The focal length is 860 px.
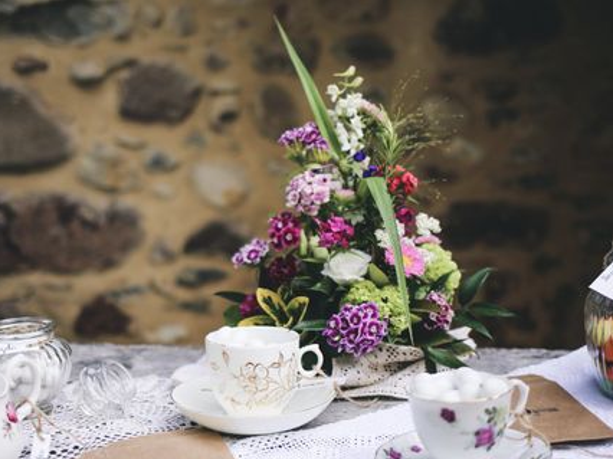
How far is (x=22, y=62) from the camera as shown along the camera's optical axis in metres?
2.26

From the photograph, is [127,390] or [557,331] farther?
[557,331]

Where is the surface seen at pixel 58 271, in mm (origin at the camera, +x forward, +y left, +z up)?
(2357, 687, -116)

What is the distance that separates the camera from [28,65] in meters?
2.26

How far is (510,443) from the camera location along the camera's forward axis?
43.6 inches

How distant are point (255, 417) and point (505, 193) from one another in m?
1.58

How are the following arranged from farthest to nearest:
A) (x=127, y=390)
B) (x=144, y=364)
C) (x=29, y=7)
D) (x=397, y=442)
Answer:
(x=29, y=7)
(x=144, y=364)
(x=127, y=390)
(x=397, y=442)

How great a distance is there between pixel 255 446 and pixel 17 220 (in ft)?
4.57

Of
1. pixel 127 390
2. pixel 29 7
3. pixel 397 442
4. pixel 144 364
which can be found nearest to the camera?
pixel 397 442

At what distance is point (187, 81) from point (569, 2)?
112cm

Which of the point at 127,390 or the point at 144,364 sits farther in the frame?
the point at 144,364

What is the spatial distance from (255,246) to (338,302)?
18 cm

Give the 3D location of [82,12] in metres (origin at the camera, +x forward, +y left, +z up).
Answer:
(2.28, 0.60, 0.58)

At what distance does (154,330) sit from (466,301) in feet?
3.99

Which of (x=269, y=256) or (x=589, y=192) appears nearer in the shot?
(x=269, y=256)

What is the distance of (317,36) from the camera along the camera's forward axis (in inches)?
95.5

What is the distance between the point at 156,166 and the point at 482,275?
3.82 ft

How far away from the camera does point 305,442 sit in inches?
46.3

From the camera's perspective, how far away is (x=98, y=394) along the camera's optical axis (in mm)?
1307

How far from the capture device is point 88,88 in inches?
90.9

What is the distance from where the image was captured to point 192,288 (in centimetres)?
245

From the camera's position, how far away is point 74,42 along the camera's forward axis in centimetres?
229

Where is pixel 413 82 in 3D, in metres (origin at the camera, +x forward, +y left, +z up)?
(2.51, -0.31, 0.43)
